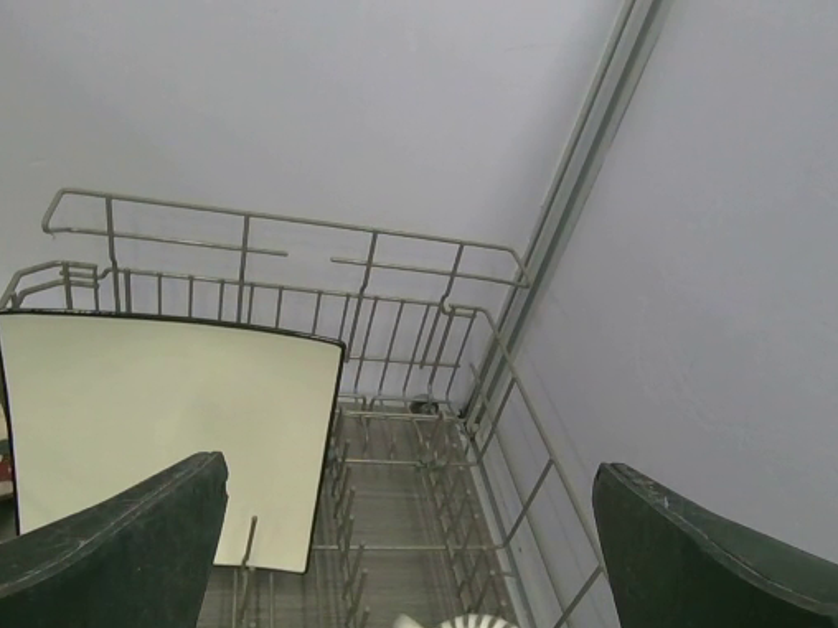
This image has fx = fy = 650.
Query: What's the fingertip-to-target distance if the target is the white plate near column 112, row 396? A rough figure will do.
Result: The fingertips are 337 millimeters from the white plate near column 112, row 396.
